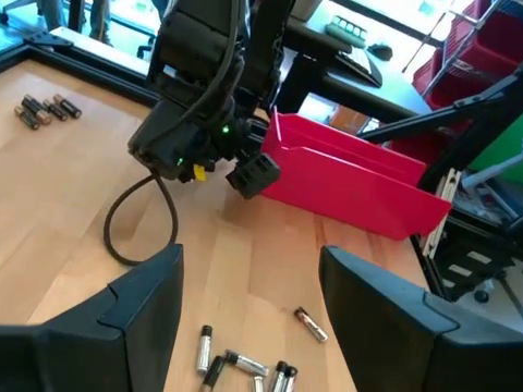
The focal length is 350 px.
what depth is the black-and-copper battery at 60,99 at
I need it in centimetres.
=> 51.6cm
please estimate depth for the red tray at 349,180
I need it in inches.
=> 19.0in
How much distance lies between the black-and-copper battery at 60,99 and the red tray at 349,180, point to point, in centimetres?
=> 42.9cm
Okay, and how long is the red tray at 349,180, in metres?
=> 0.288m
